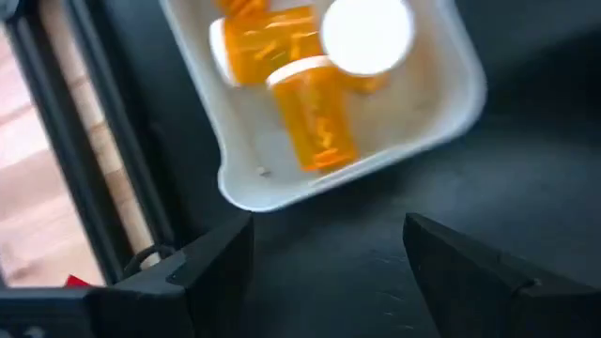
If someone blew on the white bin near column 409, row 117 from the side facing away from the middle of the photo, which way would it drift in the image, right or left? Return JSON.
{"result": "left"}

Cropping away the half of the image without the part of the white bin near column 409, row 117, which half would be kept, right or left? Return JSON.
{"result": "right"}

